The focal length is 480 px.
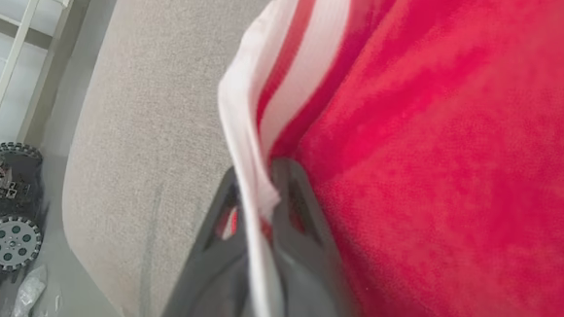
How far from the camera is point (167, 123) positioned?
284 millimetres

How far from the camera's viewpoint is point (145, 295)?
9.94 inches

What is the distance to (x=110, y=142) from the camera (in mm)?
365

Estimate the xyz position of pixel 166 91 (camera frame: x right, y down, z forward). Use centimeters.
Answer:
(-7.3, -4.2, 29.7)

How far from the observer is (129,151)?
0.323m

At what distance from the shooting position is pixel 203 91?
255 mm

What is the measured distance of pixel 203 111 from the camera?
24.9 cm

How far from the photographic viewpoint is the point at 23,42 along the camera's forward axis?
96.07 inches

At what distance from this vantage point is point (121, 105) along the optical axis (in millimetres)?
371

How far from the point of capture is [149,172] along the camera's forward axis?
0.952 feet
